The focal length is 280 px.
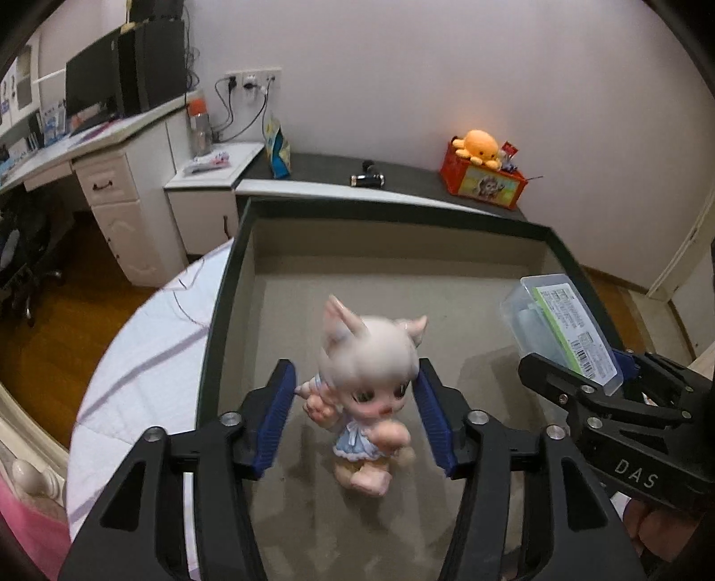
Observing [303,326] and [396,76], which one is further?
[396,76]

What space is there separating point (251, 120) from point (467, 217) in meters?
1.131

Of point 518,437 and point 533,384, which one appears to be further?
point 533,384

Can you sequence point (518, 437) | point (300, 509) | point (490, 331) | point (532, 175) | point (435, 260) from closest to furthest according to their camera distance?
point (518, 437) < point (300, 509) < point (490, 331) < point (435, 260) < point (532, 175)

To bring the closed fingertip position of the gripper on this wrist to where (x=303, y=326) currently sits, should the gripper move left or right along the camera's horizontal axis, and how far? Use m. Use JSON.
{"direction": "left", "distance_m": 0.032}

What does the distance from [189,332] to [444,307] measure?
194 millimetres

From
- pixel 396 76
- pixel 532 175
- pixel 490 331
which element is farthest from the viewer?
pixel 532 175

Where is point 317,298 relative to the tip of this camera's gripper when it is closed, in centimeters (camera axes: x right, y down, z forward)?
(-2.4, -3.2, 7.0)

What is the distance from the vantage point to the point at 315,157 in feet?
3.448

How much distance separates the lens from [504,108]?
84.3 cm

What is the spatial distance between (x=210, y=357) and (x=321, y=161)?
3.569 ft

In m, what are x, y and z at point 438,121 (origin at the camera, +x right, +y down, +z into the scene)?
(0.366, -0.721, 0.943)

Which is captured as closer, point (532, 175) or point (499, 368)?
point (499, 368)

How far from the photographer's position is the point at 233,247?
151 mm

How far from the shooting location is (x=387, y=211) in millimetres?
200

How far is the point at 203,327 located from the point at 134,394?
0.072m

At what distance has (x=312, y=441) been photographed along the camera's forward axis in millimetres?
138

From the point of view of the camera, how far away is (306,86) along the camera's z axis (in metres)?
0.852

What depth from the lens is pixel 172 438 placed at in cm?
6.4

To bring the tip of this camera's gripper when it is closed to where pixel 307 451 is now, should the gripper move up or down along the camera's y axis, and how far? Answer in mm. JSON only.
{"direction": "down", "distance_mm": 52}

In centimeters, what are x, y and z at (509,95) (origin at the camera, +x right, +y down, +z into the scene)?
(67.3, -84.0, 79.1)

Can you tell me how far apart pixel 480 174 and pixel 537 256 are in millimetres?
851

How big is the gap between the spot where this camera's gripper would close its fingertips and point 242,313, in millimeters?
79

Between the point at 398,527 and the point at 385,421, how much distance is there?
7.8 cm

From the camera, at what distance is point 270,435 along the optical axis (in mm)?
74

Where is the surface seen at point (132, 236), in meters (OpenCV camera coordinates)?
(-0.826, -0.219, 0.785)

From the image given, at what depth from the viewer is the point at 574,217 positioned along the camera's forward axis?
119.3 centimetres
